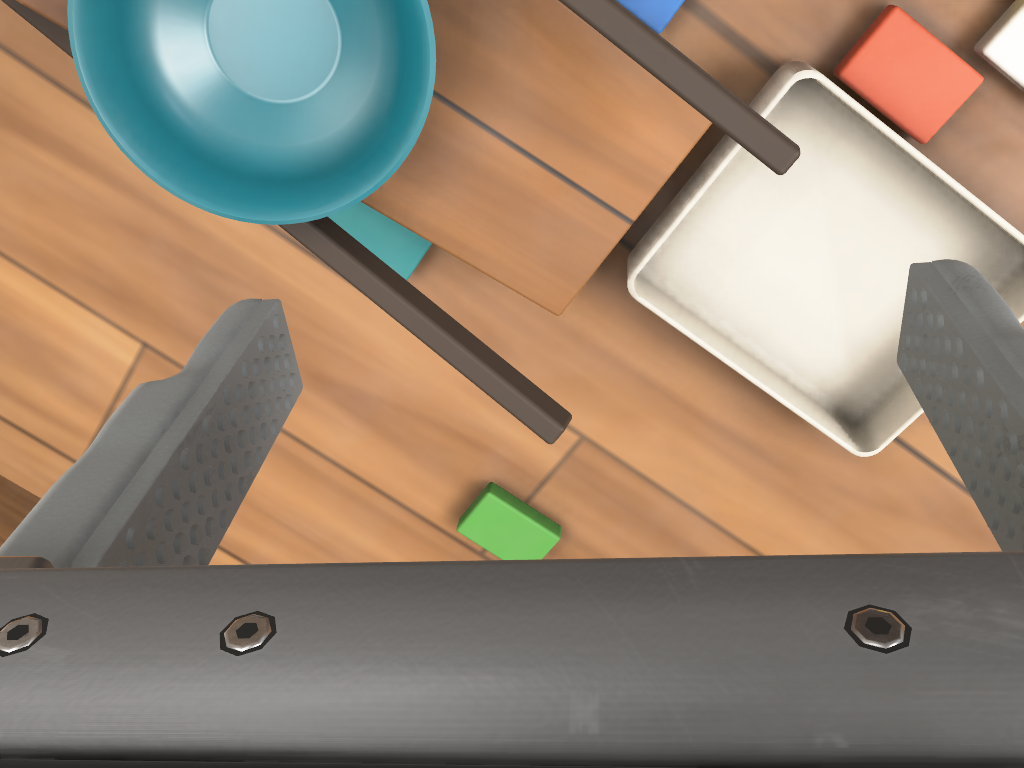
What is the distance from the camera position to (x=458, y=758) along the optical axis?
0.06 m

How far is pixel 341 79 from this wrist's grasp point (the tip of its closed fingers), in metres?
0.21

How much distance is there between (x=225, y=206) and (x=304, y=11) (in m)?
0.08

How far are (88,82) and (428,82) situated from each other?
0.11m

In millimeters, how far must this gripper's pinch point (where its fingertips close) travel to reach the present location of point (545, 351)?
296

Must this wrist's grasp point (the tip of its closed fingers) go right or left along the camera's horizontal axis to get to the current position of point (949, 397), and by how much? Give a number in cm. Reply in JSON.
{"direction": "right", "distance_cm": 5.2}

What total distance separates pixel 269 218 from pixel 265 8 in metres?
0.07

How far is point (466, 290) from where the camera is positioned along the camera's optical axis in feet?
1.47

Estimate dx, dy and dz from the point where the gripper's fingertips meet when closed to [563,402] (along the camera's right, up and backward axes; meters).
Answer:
(0.014, -0.020, -0.308)

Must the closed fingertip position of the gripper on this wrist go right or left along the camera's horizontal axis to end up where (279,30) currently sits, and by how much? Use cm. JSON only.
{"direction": "left", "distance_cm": 9.7}

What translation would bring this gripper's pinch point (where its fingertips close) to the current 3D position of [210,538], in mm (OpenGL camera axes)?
(-59, -33, 30)

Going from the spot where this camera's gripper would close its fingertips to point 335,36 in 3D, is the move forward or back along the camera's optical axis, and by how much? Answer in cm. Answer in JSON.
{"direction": "forward", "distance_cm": 16.0}

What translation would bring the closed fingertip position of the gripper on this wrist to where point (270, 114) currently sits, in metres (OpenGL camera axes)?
(-0.104, 0.091, -0.170)

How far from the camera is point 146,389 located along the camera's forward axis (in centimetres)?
13.8

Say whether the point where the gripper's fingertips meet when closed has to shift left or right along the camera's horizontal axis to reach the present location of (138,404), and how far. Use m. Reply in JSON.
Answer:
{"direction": "left", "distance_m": 0.070}

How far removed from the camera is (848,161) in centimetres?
39.7

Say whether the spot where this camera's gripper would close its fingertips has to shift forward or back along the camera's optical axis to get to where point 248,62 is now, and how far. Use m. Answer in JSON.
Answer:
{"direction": "forward", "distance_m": 0.162}

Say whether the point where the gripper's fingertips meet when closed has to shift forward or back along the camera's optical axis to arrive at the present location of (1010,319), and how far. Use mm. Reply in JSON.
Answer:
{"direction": "back", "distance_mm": 32}

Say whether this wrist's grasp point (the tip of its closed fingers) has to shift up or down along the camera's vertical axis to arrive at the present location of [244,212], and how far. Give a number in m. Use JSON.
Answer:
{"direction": "up", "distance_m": 0.051}

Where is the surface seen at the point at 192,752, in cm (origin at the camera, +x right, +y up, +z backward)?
(-2.4, -2.7, -6.6)
